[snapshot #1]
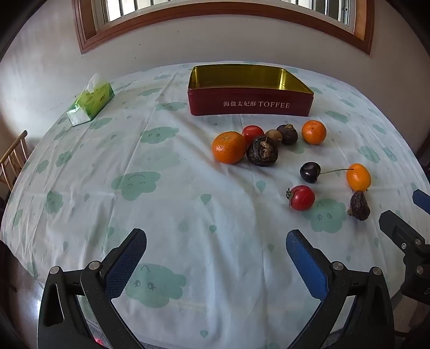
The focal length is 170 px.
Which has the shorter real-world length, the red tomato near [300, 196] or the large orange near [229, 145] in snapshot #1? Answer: the red tomato
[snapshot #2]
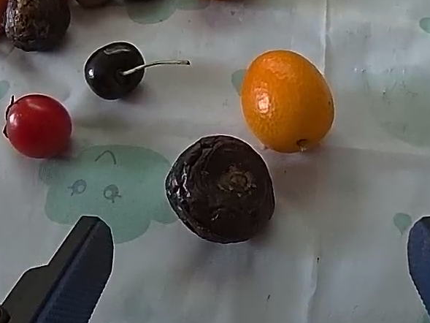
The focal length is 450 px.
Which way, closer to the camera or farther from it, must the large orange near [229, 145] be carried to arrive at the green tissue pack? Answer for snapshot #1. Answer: farther
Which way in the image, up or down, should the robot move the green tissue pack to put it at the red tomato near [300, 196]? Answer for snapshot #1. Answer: down
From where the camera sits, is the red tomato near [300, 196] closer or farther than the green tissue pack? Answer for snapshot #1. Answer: closer
